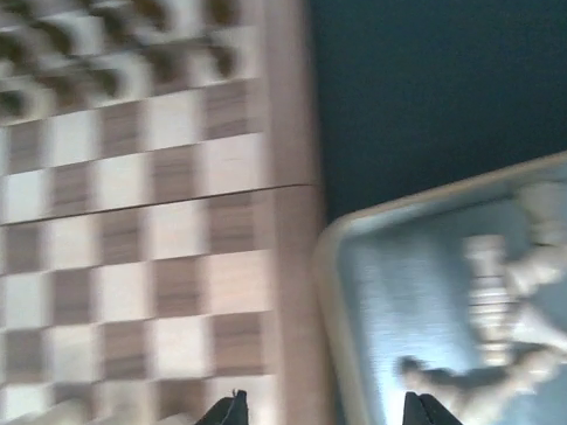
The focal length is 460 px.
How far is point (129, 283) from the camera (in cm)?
23.2
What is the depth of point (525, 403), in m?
0.207
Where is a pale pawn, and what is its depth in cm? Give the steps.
Location: (545, 265)
Edge pixels: (537, 246), (555, 282)
Size in pixels = sqrt((555 - 537)^2 + (282 - 246)^2) = 40 px
Physical size: about 1.7 cm
Depth = focal length * physical size / size in pixels = 460 * 1.7 / 40 = 19.6 cm
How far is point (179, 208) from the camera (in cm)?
23.0
